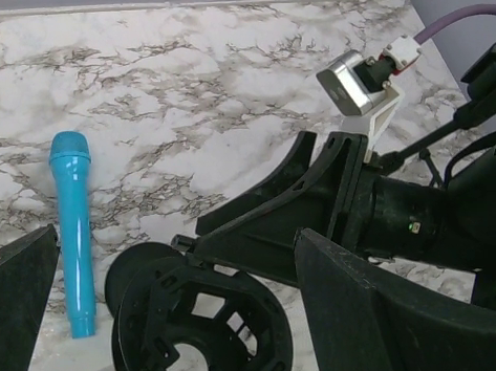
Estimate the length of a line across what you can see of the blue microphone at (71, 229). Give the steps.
Actual size ≈ 23.2 cm
Opposite edges: (69, 131), (75, 337)
Size in pixels = √((75 - 69)² + (337 - 131)²) = 206 px
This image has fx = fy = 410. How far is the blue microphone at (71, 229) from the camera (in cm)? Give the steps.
Distance from the camera = focal length · actual size / size in pixels = 410 · 23.2 / 206 = 46.2 cm
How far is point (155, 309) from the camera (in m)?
0.230
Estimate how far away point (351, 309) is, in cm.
9.6
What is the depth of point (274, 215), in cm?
26.2
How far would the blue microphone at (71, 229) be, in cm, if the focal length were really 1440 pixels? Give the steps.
Distance from the camera = focal length · actual size / size in pixels = 1440 · 23.2 / 206 = 162.2 cm
